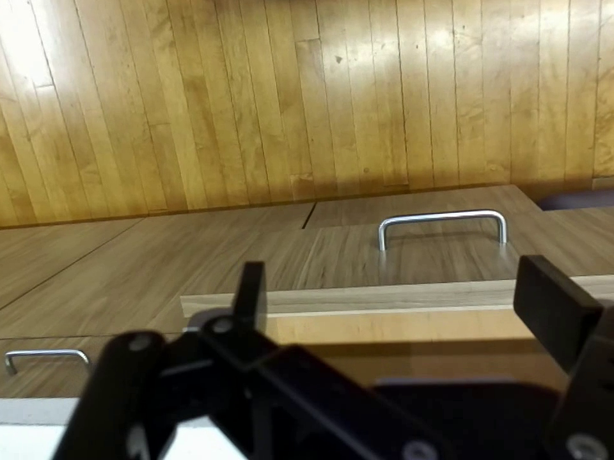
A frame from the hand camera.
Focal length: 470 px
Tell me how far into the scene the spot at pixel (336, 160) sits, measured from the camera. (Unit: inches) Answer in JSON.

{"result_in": 45.0}

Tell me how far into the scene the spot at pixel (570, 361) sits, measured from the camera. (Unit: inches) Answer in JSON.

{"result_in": 5.1}

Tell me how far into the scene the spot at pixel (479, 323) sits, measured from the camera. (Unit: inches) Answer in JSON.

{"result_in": 18.2}

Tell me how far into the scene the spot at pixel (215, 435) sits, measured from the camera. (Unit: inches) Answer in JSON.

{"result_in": 14.1}

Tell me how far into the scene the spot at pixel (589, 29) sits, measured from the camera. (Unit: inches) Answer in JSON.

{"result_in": 38.9}

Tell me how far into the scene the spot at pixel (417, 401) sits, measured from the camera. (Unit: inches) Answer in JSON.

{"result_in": 3.6}

